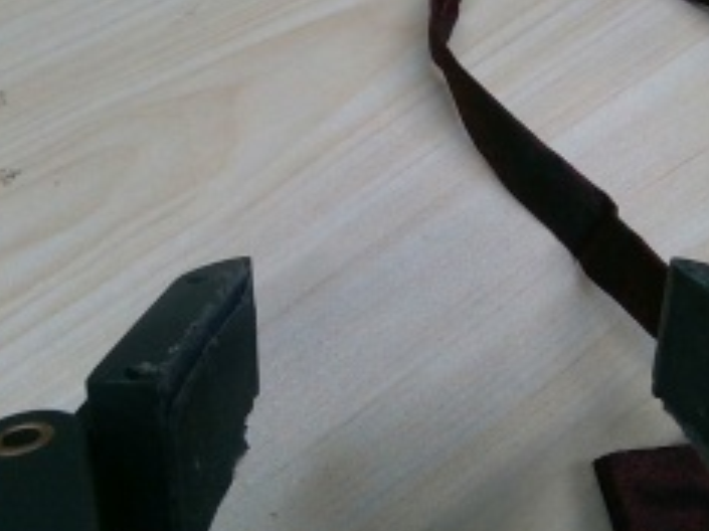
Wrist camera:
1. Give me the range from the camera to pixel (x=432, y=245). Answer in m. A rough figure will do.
0.15
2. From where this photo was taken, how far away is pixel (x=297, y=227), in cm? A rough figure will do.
15
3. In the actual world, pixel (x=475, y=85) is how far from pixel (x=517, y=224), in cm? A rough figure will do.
4
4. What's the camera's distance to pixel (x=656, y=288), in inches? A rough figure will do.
5
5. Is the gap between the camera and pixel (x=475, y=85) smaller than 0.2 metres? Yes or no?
yes
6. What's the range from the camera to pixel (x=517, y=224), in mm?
149
